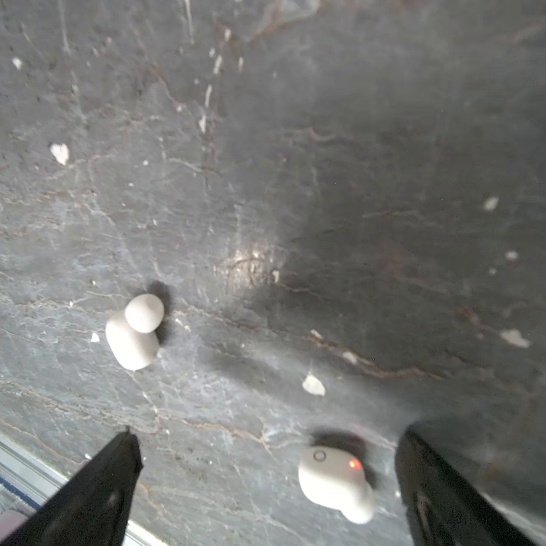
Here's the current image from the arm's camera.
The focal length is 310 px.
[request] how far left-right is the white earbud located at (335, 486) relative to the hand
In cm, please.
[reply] right: 2 cm
